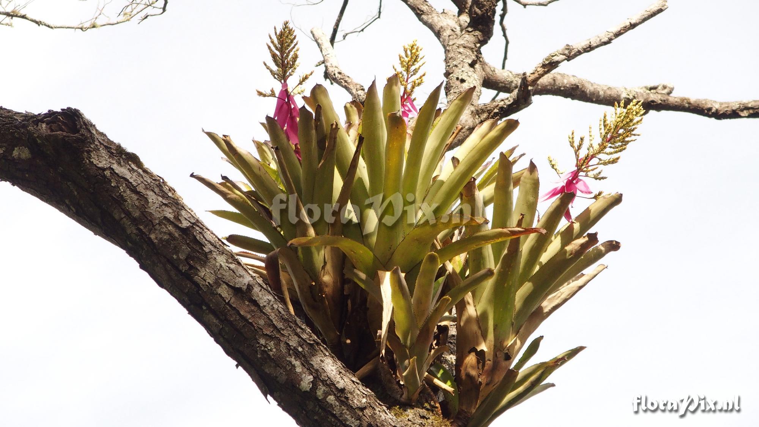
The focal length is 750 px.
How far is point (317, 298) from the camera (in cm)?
144.3
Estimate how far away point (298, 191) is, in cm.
147.9
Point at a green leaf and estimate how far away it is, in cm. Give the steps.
Position in the image: (392, 190)
Edges: (386, 260), (397, 112)
Apparent span = sqrt((397 - 386)^2 + (260 - 112)^2) = 148 px
Physical span: about 28.4 cm
Distance = focal length * physical span / apparent span = 750 * 28.4 / 148 = 143.9 cm
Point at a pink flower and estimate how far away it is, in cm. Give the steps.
Position in the image: (287, 116)
Edges: (282, 83), (298, 158)
Apparent span = sqrt((298 - 282)^2 + (158 - 83)^2) = 77 px
Physical span: about 16.4 cm
Distance = focal length * physical span / apparent span = 750 * 16.4 / 77 = 159.7 cm
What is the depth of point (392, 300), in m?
1.364
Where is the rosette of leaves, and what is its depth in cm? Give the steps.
Position in the image: (415, 245)
Edges: (208, 133), (579, 349)
Apparent span = sqrt((579 - 208)^2 + (349 - 133)^2) = 429 px
Physical span: about 83.1 cm
Distance = focal length * physical span / apparent span = 750 * 83.1 / 429 = 145.3 cm
